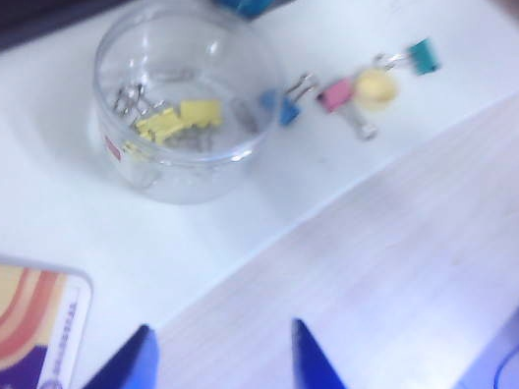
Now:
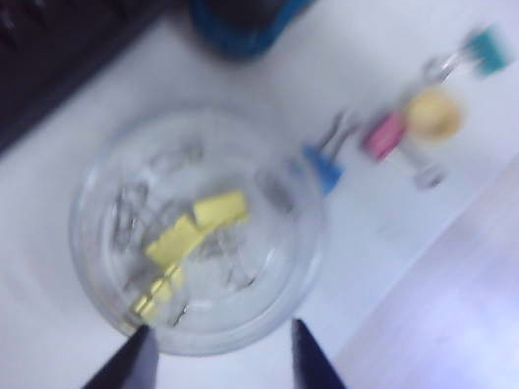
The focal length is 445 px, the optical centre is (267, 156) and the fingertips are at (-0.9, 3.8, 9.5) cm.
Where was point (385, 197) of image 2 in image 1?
[330, 139]
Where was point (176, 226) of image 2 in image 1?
[164, 113]
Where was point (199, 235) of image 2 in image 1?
[180, 123]
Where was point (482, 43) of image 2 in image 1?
[418, 51]
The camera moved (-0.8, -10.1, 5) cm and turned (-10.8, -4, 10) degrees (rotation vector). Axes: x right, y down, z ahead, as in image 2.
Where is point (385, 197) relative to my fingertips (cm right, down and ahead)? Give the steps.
In image 1: (330, 139)
Lens distortion: small
Without the rotation = (330, 139) rotated by (10.8, 4, -10) degrees = (353, 39)
Shift in y = 39 − 197 = -158 px
Pixels from centre = 39 − 156 = -117 px
Depth = (focal length × move down − pixels from centre × move ahead) / shift = (445 × (-10.1) − (-117) × 5) / (-158) = (-4494.5 − (-585)) / (-158) = -3909.5 / (-158) = 24.7 cm
Right of the camera = (x − centre x) × depth / focal length = (385 − 267) × 24.7 / 445 = 6.5 cm
Down from the camera = (y − centre y) × depth / focal length = (197 − 156) × 24.7 / 445 = 2.3 cm
From the fingertips = (right, down, depth) − fingertips = (6.5, 2.3, 24.7) − (-0.9, 3.8, 9.5) = (7.4, -1.5, 15.2) cm
Would closing now pinch that exact spot? no
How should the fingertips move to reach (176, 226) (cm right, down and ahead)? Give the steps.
In image 1: (164, 113)
Lens distortion: small
Without the rotation = (164, 113) rotated by (10.8, 4, -10) degrees = (180, 44)
Shift in y = 44 − 226 = -182 px
Pixels from centre = 44 − 156 = -112 px
Depth = (focal length × move down − pixels from centre × move ahead) / shift = (445 × (-10.1) − (-112) × 5) / (-182) = (-4494.5 − (-560)) / (-182) = -3934.5 / (-182) = 21.6 cm
Right of the camera = (x − centre x) × depth / focal length = (176 − 267) × 21.6 / 445 = -4.4 cm
Down from the camera = (y − centre y) × depth / focal length = (226 − 156) × 21.6 / 445 = 3.4 cm
From the fingertips = (right, down, depth) − fingertips = (-4.4, 3.4, 21.6) − (-0.9, 3.8, 9.5) = (-3.5, -0.4, 12.1) cm
Would closing now pinch that exact spot? no
